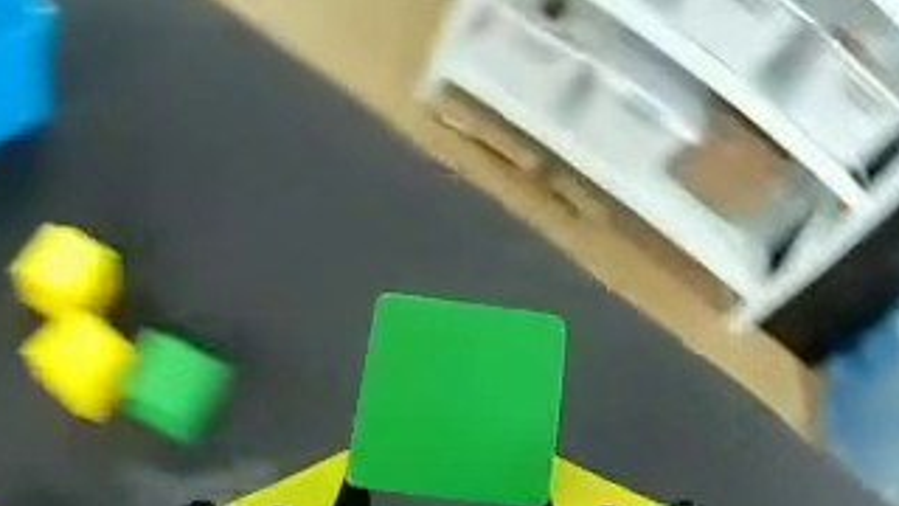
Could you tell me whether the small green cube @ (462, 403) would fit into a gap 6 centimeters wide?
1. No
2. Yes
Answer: 2.
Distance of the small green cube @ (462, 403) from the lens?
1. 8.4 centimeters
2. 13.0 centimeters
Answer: 1.
